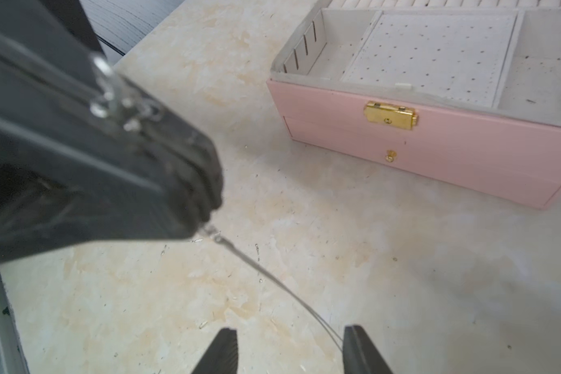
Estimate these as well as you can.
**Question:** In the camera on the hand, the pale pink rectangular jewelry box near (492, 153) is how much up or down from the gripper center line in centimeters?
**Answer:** Up 2.1 cm.

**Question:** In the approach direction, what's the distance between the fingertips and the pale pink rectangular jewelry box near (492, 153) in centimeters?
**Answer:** Approximately 10.0 cm.

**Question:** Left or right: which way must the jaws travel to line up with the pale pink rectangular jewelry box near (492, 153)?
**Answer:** Right.

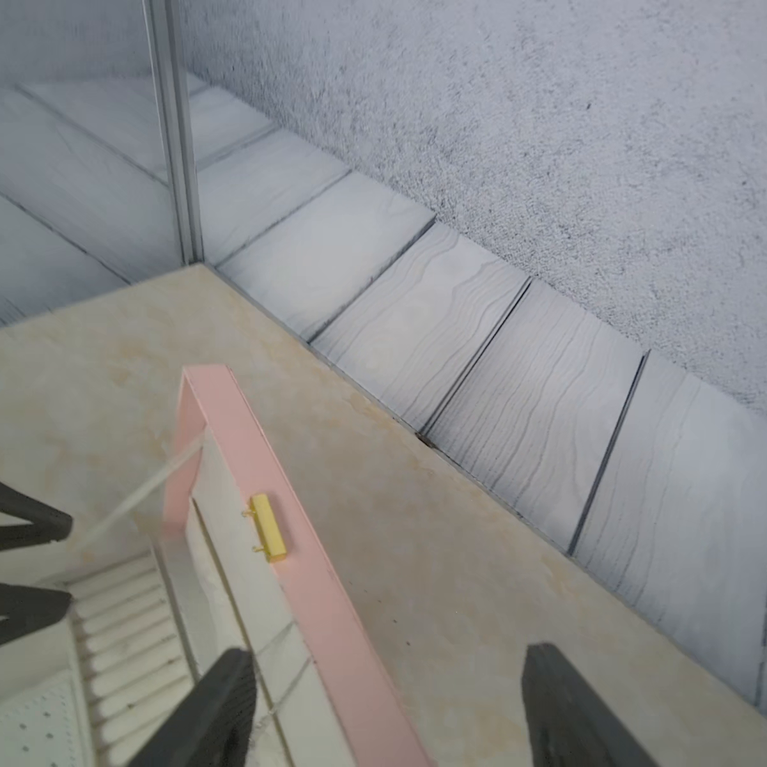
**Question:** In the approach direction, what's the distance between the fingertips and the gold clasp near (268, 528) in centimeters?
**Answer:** Approximately 9.7 cm.

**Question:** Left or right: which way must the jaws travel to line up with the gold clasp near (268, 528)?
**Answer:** Left.

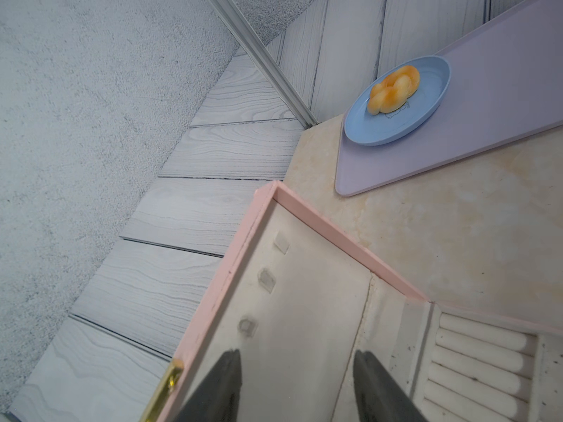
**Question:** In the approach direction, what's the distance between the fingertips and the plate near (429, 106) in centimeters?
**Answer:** Approximately 36.8 cm.

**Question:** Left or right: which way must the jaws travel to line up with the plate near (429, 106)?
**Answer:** Right.

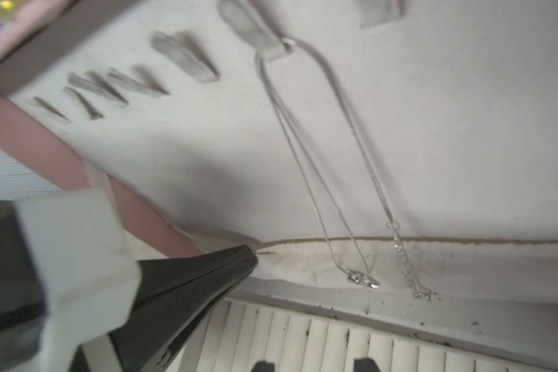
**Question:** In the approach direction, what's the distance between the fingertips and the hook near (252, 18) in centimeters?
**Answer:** Approximately 1.6 cm.

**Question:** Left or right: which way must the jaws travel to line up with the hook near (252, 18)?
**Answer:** Left.

